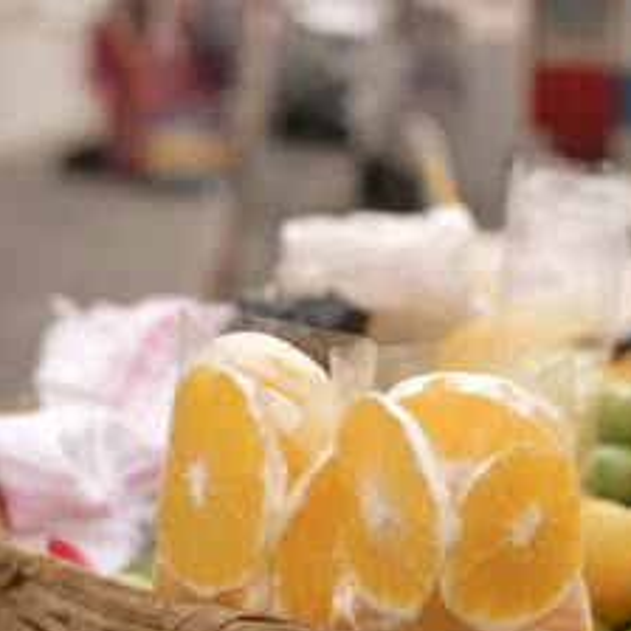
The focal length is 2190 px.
What's the camera's distance to the pink cloth at 91,429 (centimetres)? Digits only. 100.1
What is the depth value of the orange slice at 218,483 (centimetres)? Digits only. 83.7
Give the true size of the orange slice at 218,483 along its longest axis. (in centimetres) Digits only. 8.7
